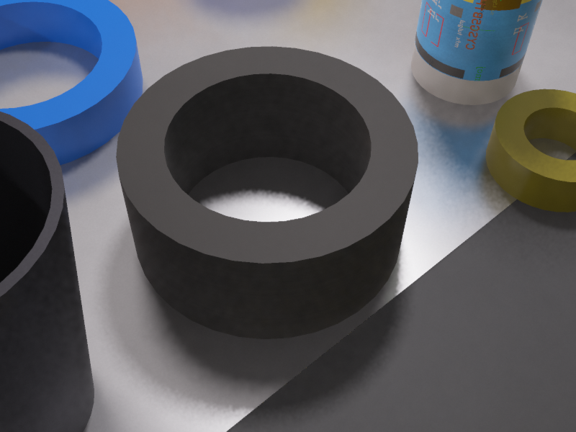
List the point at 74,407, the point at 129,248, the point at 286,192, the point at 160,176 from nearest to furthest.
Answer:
the point at 74,407 → the point at 160,176 → the point at 129,248 → the point at 286,192

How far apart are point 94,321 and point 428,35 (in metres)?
0.195

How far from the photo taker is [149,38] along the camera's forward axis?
1.298ft

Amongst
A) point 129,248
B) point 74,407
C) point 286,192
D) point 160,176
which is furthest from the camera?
point 286,192

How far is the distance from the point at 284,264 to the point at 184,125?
3.29 inches

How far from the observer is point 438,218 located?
1.058ft

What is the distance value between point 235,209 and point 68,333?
0.122 m

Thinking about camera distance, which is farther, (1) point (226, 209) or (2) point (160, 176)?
(1) point (226, 209)

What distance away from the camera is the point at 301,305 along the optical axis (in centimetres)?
27.0

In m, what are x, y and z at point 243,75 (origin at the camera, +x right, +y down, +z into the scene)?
(-0.018, -0.056, 0.306)

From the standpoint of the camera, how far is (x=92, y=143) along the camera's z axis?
34.1cm

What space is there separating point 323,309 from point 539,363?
82 mm

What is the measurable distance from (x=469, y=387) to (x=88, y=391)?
13.2 cm

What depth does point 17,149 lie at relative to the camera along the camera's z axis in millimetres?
209

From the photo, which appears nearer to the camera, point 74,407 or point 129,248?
point 74,407

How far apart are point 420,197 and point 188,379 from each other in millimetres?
126

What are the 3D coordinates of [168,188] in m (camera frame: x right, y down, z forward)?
(-0.042, -0.010, 0.267)

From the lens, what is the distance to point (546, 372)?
0.278 metres

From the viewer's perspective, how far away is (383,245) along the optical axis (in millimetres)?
271

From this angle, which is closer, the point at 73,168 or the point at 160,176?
the point at 160,176

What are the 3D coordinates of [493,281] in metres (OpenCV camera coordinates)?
(0.081, 0.026, 0.303)

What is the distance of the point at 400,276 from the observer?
0.303 m

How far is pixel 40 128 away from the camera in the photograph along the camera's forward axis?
31.9cm
